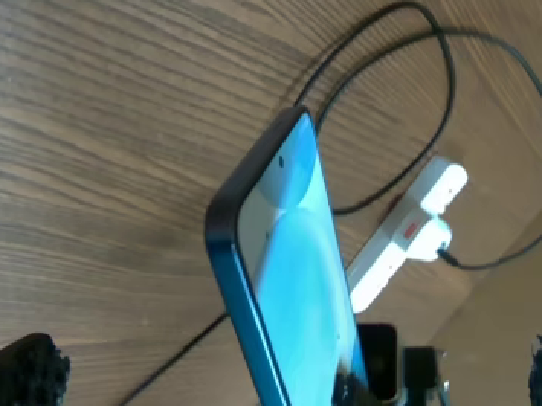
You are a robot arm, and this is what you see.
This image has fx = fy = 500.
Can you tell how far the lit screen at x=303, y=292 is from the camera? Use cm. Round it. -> 14
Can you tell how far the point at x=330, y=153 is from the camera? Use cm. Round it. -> 43
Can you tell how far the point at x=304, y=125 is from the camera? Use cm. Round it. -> 16
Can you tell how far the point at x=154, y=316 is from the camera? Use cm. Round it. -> 43
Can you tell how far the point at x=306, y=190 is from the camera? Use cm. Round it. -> 15
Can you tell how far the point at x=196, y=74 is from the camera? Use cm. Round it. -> 31
